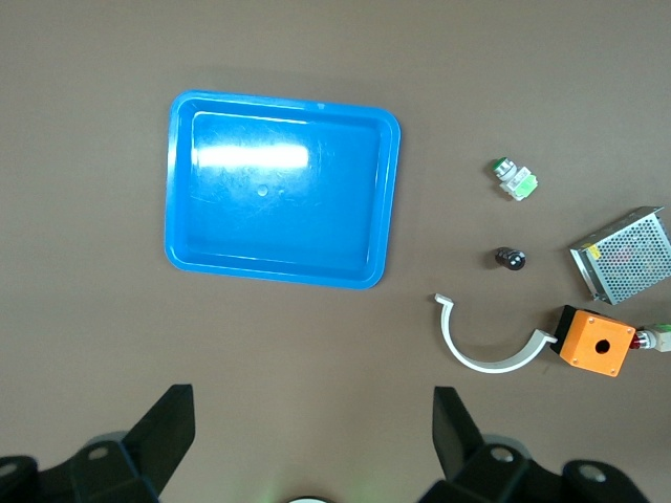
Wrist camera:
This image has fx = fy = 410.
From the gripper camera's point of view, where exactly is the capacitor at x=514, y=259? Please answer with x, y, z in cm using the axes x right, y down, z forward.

(25.1, 0.5, 58.0)

